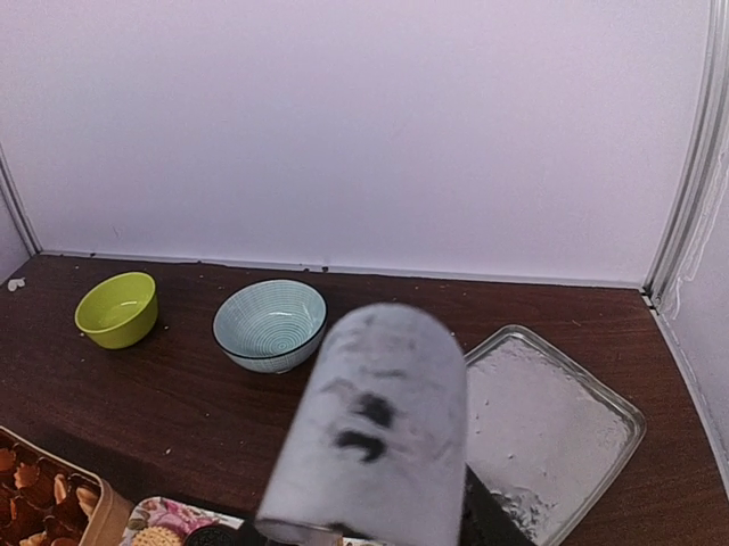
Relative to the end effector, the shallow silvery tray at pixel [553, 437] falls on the right.
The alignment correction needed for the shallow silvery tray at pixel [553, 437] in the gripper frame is 6.2 in to the right and 6.4 in down.
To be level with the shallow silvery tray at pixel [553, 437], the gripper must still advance 5.7 in.
